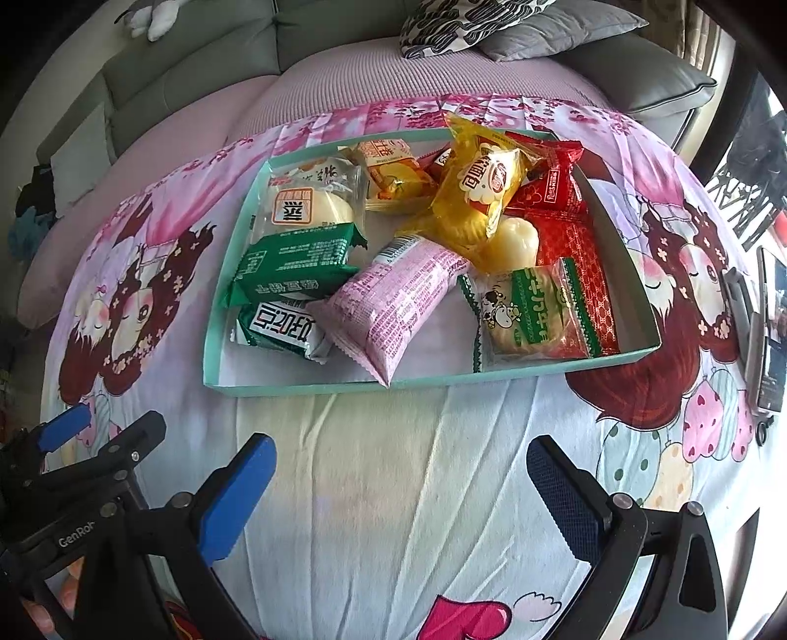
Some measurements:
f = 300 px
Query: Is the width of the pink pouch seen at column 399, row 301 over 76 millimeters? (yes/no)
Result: no
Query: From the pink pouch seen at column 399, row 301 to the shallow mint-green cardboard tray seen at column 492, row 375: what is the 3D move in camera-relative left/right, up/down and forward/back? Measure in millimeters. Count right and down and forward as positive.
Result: 48, 38, 1
